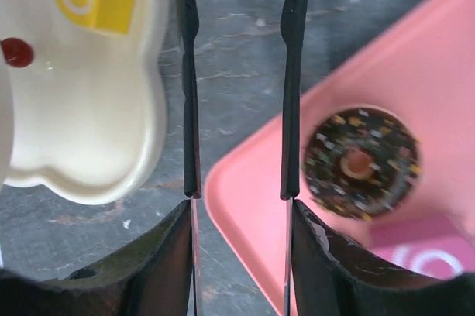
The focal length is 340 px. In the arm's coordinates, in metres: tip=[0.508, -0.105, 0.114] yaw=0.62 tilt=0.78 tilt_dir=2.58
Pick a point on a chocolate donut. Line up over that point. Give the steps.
Chocolate donut: pixel (360, 162)
Going straight down, the gripper lands at: (288, 170)
Error right in the image ≈ 0.048 m
Error up in the image ≈ 0.012 m
Image right, in the arm's axes = (cos(yaw), sin(yaw)) = (cos(0.62), sin(0.62)) = (0.814, 0.581)
Image up, in the arm's axes = (-sin(yaw), cos(yaw)) = (-0.581, 0.814)
Move = error right × image right + error up × image up = 0.048 × (0.814, 0.581) + 0.012 × (-0.581, 0.814) = (0.032, 0.038) m
Goal = tip + move = (0.508, -0.105) + (0.032, 0.038) = (0.540, -0.067) m
Length of the move = √(0.032² + 0.038²) = 0.050 m
Lined up to begin with (within 0.02 m)? 0.050 ≥ 0.02, so no
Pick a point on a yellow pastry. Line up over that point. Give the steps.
Yellow pastry: pixel (94, 0)
Going straight down, the gripper lands at: (288, 170)
Error right in the image ≈ -0.123 m
Error up in the image ≈ 0.115 m
Image right, in the arm's axes = (cos(yaw), sin(yaw)) = (cos(0.62), sin(0.62)) = (0.814, 0.581)
Image up, in the arm's axes = (-sin(yaw), cos(yaw)) = (-0.581, 0.814)
Move = error right × image right + error up × image up = -0.123 × (0.814, 0.581) + 0.115 × (-0.581, 0.814) = (-0.167, 0.022) m
Goal = tip + move = (0.508, -0.105) + (-0.167, 0.022) = (0.341, -0.083) m
Length of the move = √((-0.167)² + 0.022²) = 0.168 m
Lined up to begin with (within 0.02 m)? 0.168 ≥ 0.02, so no
